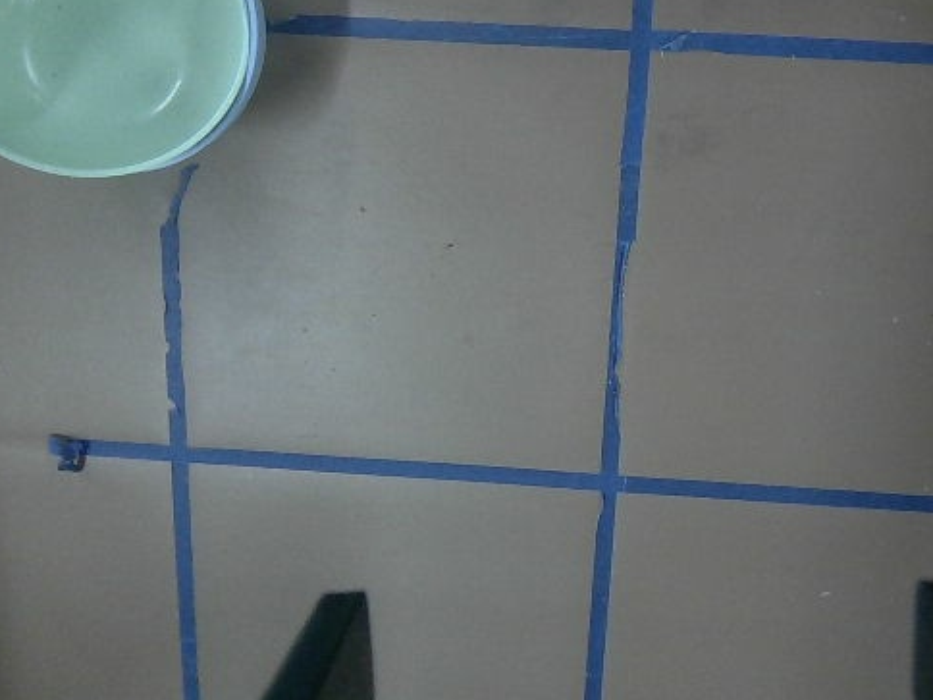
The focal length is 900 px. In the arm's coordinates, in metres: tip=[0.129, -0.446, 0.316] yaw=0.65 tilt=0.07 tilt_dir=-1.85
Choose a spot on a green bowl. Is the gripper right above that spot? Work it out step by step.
Green bowl: at (101, 27)
Where the gripper would land: (627, 299)
Gap right in the image ≈ -0.261 m
Gap up in the image ≈ 0.147 m
Image right, in the arm's axes = (cos(yaw), sin(yaw)) = (cos(0.65), sin(0.65)) = (0.796, 0.605)
Image up, in the arm's axes = (-sin(yaw), cos(yaw)) = (-0.605, 0.796)
Move = gap right * image right + gap up * image up = -0.261 * (0.796, 0.605) + 0.147 * (-0.605, 0.796) = (-0.297, -0.041) m
Goal = tip + move = (0.129, -0.446) + (-0.297, -0.041) = (-0.168, -0.487) m
Distance to move = sqrt((-0.297)^2 + (-0.041)^2) = 0.300 m
Lined up (within 0.02 m)? 0.300 >= 0.02, so no
